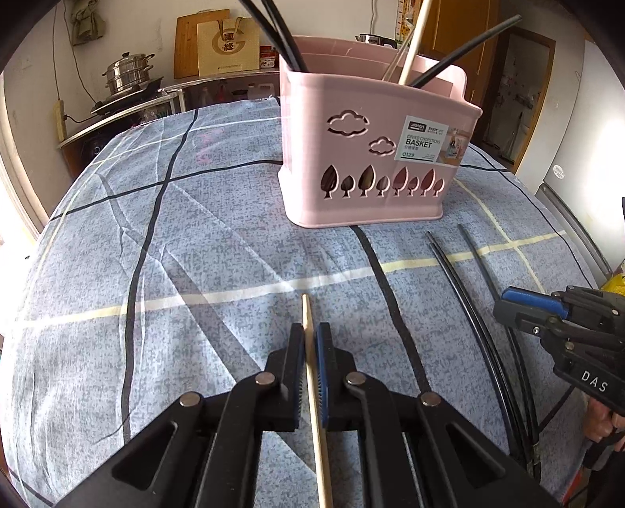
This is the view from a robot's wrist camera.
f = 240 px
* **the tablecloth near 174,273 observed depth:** 0.141 m
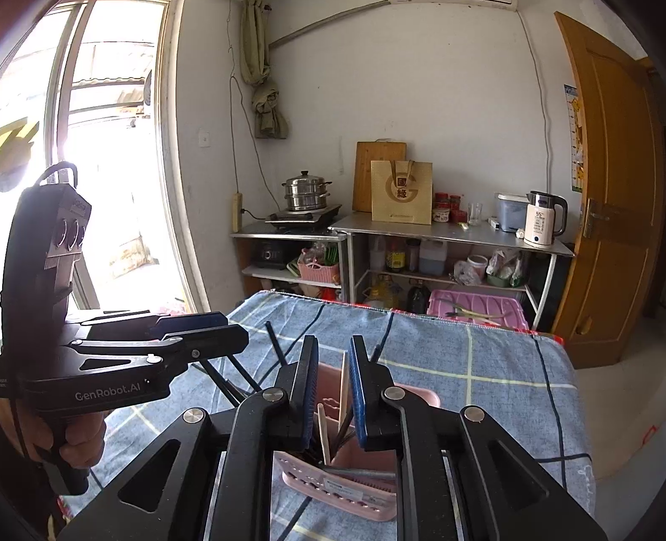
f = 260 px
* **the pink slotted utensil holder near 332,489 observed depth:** 0.182 m
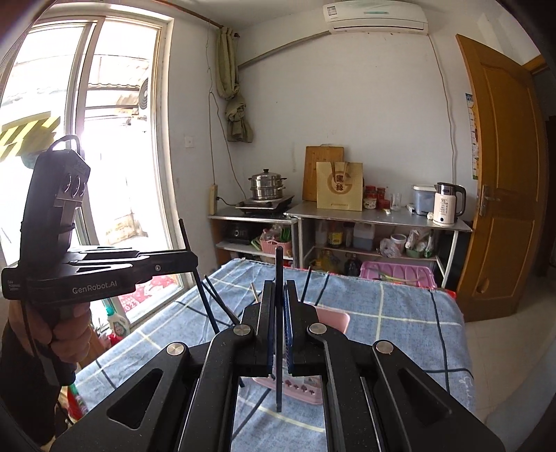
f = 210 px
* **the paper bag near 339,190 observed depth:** 1.338 m
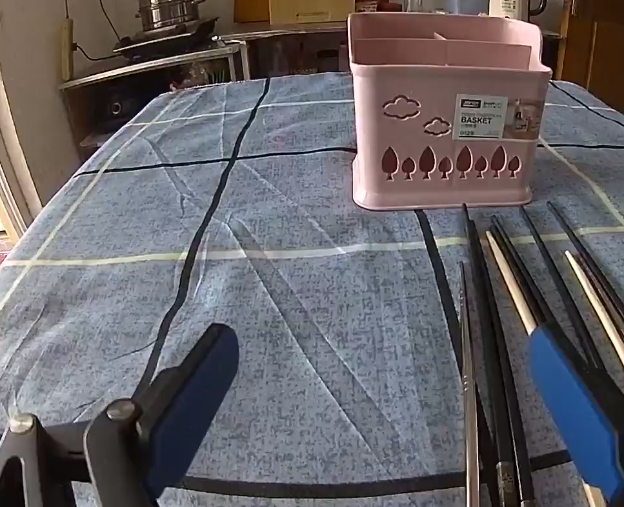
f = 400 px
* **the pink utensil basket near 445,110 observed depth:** 0.246 m
